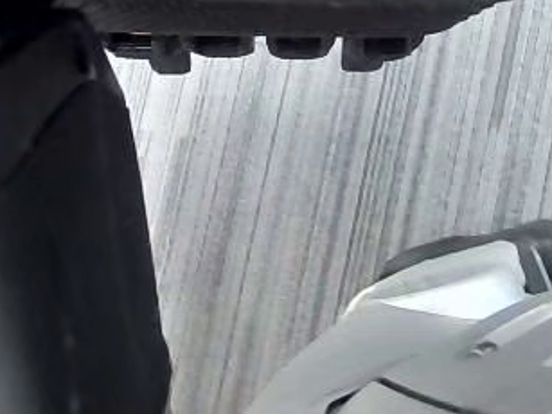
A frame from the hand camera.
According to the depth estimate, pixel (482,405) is 10.8 centimeters from the camera.
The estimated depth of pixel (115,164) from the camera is 6.5 centimeters.
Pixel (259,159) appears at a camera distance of 61.8 centimeters.
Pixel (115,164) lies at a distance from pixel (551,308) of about 11.6 centimeters.
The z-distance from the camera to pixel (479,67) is 54.4 centimeters.
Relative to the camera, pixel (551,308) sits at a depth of 13.9 centimeters.
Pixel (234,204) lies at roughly 62.6 centimeters from the camera.
